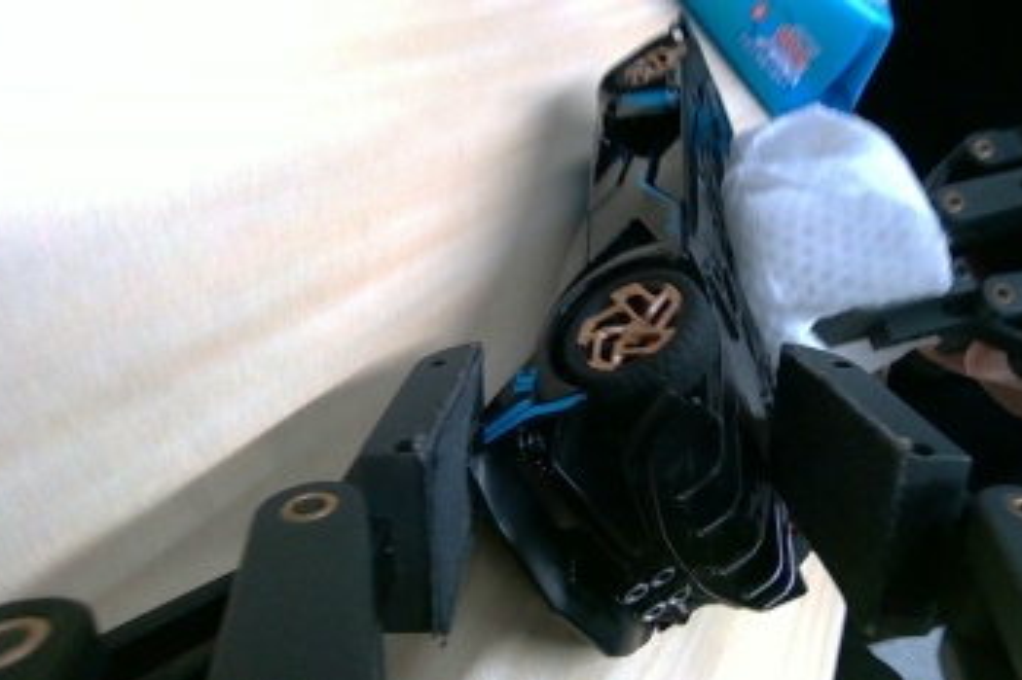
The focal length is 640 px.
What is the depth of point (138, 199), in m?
0.09
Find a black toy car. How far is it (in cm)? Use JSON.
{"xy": [638, 509], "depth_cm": 8.6}
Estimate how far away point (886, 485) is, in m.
0.07
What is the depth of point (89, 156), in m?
0.09
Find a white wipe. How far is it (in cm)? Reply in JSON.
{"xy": [839, 243], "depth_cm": 14.3}
